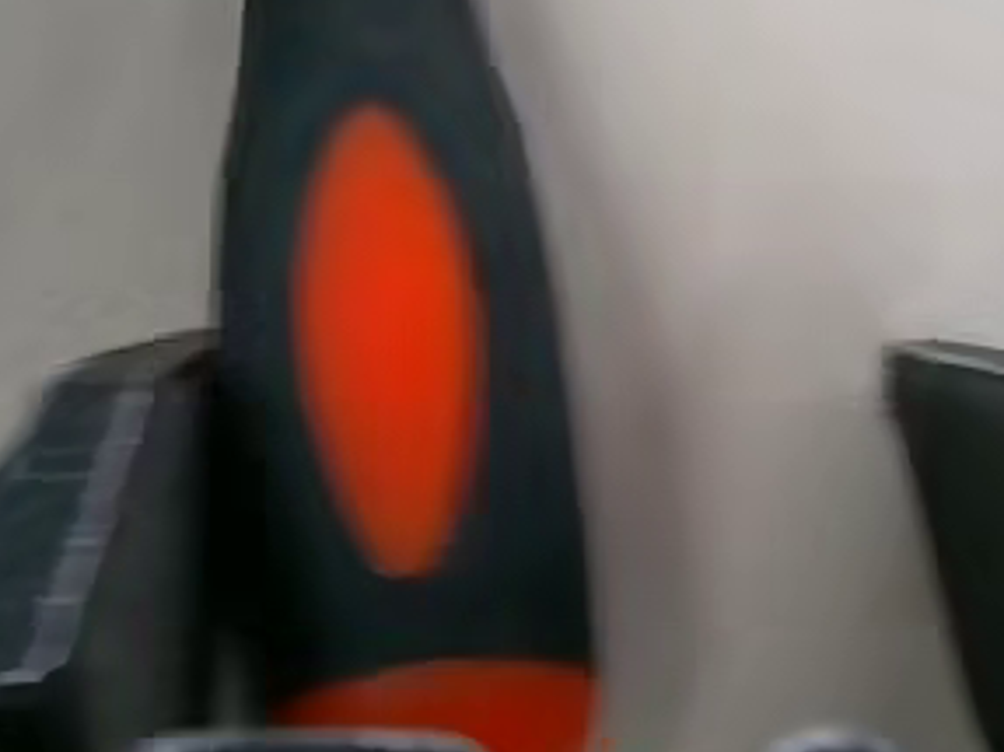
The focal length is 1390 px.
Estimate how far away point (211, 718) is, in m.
0.090
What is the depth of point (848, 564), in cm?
10.3
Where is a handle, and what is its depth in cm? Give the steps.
Pixel: (383, 330)
Opposite edges: (220, 288), (542, 247)
Size in pixels = sqrt((542 - 220)^2 + (288 - 247)^2) = 325 px
Real size: about 2.3 cm
Distance = focal length * real size / size in pixels = 1390 * 2.3 / 325 = 9.8 cm
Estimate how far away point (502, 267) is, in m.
0.097
